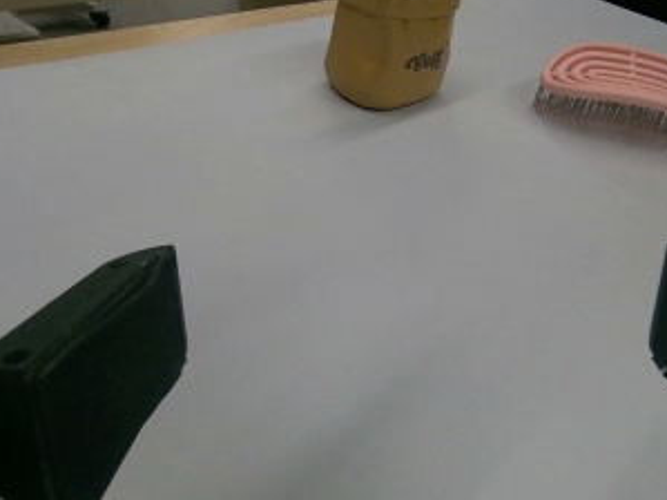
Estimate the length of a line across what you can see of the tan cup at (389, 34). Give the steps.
Actual size ≈ 7.6 cm
Edges: (334, 24), (450, 45)
Apparent size = √((450 - 334)² + (45 - 24)²) = 118 px
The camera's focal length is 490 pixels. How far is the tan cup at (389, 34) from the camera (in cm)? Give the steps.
Depth = focal length × actual size / apparent size = 490 × 7.6 / 118 = 31.6 cm
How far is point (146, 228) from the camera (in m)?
0.217
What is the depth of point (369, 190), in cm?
25.5
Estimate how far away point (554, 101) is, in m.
0.347
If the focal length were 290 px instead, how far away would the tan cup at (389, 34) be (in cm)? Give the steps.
Depth = focal length × actual size / apparent size = 290 × 7.6 / 118 = 18.7 cm
